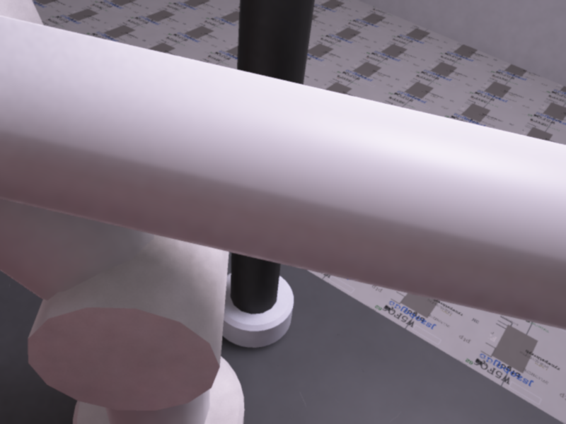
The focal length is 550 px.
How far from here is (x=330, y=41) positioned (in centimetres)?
262.2

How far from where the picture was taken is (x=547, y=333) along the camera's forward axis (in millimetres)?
1431

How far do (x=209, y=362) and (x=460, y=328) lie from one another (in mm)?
1242

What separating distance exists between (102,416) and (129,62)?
323mm

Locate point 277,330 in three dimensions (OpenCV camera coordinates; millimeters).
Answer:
(-5, 114, 527)

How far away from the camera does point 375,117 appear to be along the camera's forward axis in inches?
8.64

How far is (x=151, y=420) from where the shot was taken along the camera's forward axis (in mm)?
384

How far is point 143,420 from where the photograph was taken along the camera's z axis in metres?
0.383

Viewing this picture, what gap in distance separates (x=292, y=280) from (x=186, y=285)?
0.314m

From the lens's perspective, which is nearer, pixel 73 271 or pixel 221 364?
pixel 73 271

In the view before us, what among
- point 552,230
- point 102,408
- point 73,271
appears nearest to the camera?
point 552,230

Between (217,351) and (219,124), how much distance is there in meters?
0.149

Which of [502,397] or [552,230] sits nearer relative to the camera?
[552,230]

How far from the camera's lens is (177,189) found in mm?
213

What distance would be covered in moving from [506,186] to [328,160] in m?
0.069

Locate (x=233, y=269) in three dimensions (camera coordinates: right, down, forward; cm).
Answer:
(-4.5, 5.2, 49.8)

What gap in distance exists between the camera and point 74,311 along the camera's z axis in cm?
27.2

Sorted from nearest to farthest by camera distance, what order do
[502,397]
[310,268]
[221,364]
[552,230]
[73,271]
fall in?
[552,230]
[310,268]
[73,271]
[221,364]
[502,397]

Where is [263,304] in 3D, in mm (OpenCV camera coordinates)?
(-18, 88, 517)

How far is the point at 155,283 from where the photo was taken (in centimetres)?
28.8

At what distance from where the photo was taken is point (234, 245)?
229 millimetres

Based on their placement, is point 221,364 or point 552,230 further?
point 221,364

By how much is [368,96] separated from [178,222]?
213.4 centimetres
